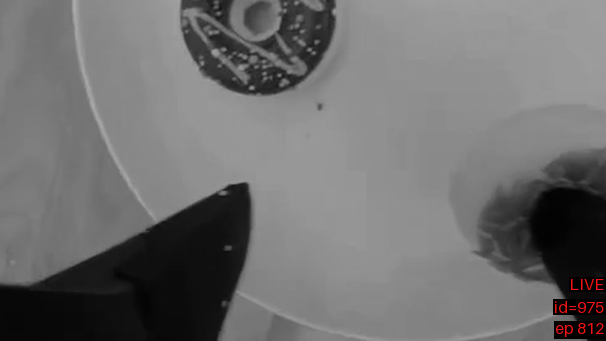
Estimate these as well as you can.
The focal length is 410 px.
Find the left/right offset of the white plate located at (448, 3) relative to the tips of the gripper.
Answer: right: 2.1 centimeters
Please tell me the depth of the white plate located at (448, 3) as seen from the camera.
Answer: roughly 12.8 centimeters
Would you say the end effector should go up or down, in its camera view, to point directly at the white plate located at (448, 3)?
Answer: up
